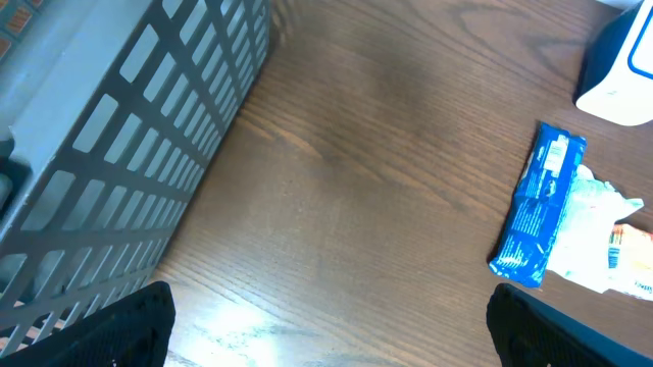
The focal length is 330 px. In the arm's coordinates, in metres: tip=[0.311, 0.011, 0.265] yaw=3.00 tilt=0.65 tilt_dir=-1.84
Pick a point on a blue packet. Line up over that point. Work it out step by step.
Blue packet: pixel (517, 264)
Where the gripper would land: (301, 262)
Offset right in the image ≈ 0.237 m
Offset up in the image ≈ 0.000 m
Image right, in the arm's axes = (cos(yaw), sin(yaw)) = (cos(3.00), sin(3.00)) = (-0.990, 0.141)
Image up, in the arm's axes = (-sin(yaw), cos(yaw)) = (-0.141, -0.990)
Move = offset right × image right + offset up × image up = 0.237 × (-0.990, 0.141) + 0.000 × (-0.141, -0.990) = (-0.235, 0.033) m
Goal = tip + move = (0.311, 0.011) + (-0.235, 0.033) = (0.076, 0.044) m
Distance to move = √((-0.235)² + 0.033²) = 0.237 m
Lined up to begin with (within 0.02 m)? 0.237 ≥ 0.02, so no
